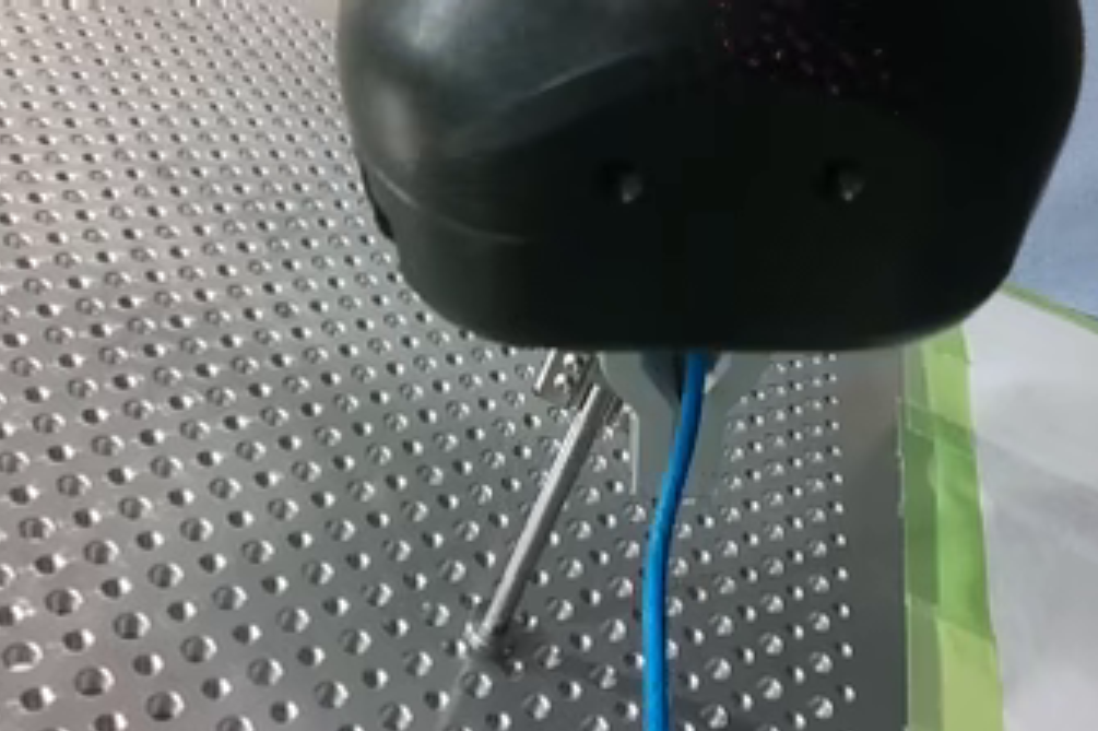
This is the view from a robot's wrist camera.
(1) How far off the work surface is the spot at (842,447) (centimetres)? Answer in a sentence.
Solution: Relative to the work surface, the height of the spot at (842,447) is 0.0 centimeters.
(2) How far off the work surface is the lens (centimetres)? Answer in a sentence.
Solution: The lens's height over the work surface is 26.6 centimeters.
